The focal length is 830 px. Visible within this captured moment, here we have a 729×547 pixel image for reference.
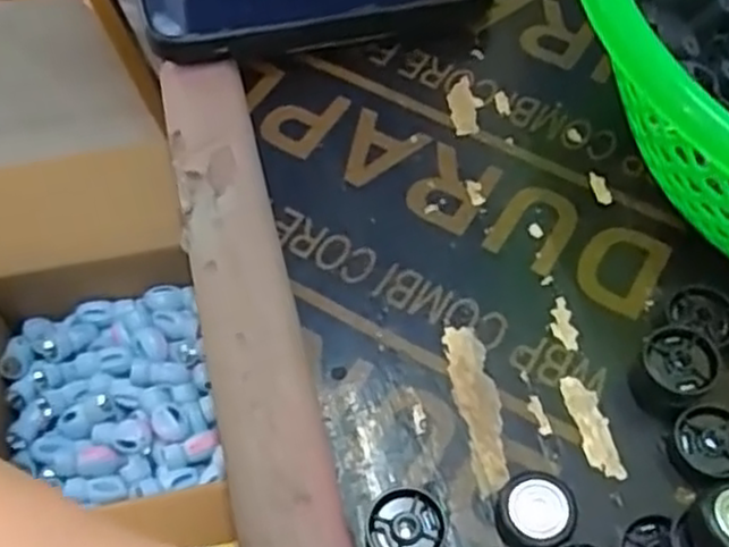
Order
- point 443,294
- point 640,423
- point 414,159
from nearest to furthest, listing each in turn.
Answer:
1. point 640,423
2. point 443,294
3. point 414,159

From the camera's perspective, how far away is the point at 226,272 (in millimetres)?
299

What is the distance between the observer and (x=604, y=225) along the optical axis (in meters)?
0.317

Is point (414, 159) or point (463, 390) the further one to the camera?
point (414, 159)

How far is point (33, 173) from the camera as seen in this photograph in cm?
100.2

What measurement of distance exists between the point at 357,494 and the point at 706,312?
0.136 m

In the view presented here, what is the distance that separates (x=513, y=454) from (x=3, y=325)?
86.4cm

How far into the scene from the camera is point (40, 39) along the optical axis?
1457mm

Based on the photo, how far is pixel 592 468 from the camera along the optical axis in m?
0.267

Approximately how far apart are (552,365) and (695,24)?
136mm

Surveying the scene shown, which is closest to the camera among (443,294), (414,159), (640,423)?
(640,423)

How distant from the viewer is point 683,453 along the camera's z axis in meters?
0.264

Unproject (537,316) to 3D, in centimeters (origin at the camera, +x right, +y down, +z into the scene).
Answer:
(6.2, 1.5, 29.6)

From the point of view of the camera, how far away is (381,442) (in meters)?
0.272

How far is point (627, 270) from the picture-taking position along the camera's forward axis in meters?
0.305

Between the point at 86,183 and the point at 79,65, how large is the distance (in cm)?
59.9

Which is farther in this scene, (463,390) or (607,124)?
(607,124)

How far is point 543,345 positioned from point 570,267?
35 mm

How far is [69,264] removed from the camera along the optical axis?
0.959 metres

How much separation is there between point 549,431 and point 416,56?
0.173 meters

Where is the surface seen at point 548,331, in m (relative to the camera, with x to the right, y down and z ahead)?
(0.065, 0.021, 0.292)

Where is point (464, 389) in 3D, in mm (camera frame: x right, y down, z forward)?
(34, 40, 282)

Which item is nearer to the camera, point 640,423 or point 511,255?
point 640,423
